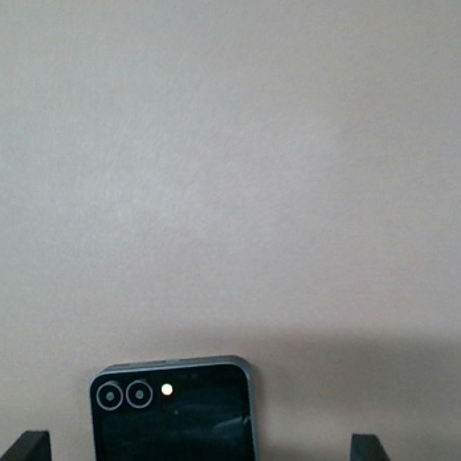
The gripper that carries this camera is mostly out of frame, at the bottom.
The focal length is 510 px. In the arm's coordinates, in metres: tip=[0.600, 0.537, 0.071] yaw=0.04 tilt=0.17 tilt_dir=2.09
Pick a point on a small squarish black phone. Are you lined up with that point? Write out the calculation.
Small squarish black phone: at (176, 460)
Where the gripper would land: (224, 401)
Offset right in the picture ~ -0.021 m
Offset up in the picture ~ -0.025 m
Picture right, in the arm's axes = (cos(yaw), sin(yaw)) = (cos(0.04), sin(0.04)) = (0.999, 0.040)
Picture up, in the arm's axes = (-sin(yaw), cos(yaw)) = (-0.040, 0.999)
Move = offset right * picture right + offset up * picture up = -0.021 * (0.999, 0.040) + (-0.025) * (-0.040, 0.999) = (-0.020, -0.026) m
New position = tip + move = (0.600, 0.537) + (-0.020, -0.026) = (0.580, 0.511) m
Length of the move = sqrt((-0.020)**2 + (-0.026)**2) = 0.033 m
Lined up (within 0.02 m)? 0.033 >= 0.02, so no
